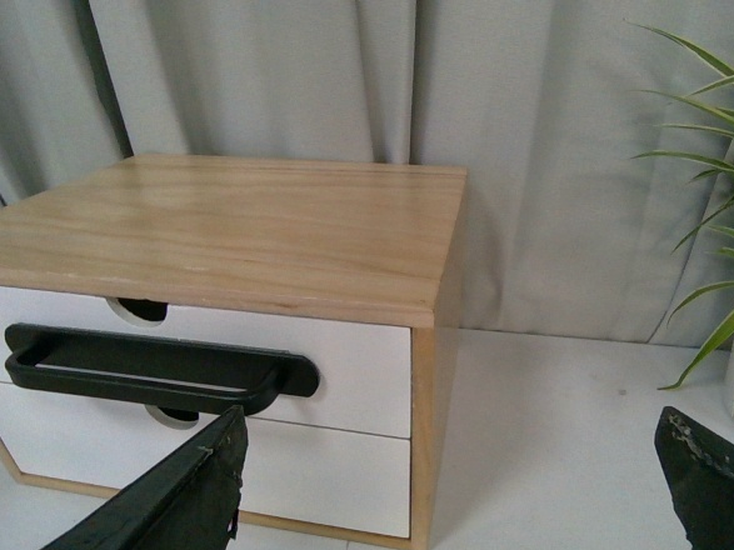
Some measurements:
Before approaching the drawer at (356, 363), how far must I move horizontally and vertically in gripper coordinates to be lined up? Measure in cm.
3.3 left, 9.6 down
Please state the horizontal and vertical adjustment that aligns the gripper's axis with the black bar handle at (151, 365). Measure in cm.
15.5 left, 10.6 down
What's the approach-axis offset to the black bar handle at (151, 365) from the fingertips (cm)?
15.8
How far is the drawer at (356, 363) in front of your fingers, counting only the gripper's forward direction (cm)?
14.7
